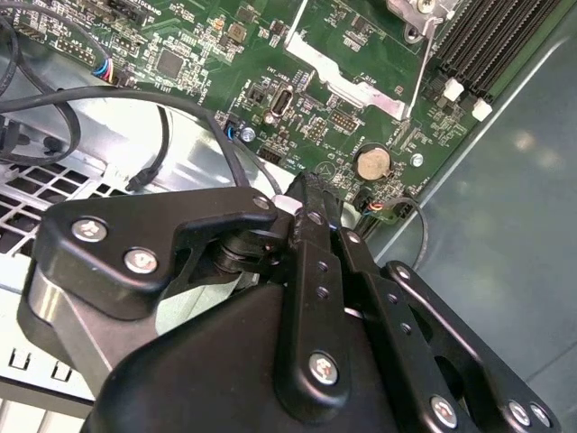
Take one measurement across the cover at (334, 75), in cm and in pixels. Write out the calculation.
True span ≈ 7.4 cm
Edges: (287, 44), (400, 119)
Span in pixels = √((400 − 287)² + (119 − 44)²) = 136 px
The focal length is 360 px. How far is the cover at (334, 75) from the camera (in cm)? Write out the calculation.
Depth = focal length × true span ÷ span in pixels = 360 × 7.4 ÷ 136 = 19.6 cm
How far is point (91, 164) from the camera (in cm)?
21.9
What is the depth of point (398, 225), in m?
0.233
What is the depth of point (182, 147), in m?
0.218
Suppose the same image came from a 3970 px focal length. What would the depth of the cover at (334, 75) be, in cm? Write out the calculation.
Depth = focal length × true span ÷ span in pixels = 3970 × 7.4 ÷ 136 = 216.0 cm
